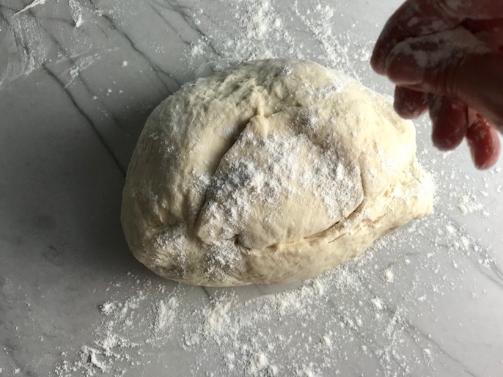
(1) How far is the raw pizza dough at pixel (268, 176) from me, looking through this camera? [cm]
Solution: Depth: 46.3 cm.
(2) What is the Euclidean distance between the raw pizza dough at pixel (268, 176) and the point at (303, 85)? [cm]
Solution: About 7.0 cm apart.
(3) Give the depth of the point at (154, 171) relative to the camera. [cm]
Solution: Roughly 47.6 cm from the viewpoint.
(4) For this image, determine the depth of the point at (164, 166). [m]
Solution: I'd say 0.471 m.
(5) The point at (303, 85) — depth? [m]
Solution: Looks like 0.493 m.
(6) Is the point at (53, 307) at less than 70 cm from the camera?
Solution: Yep.
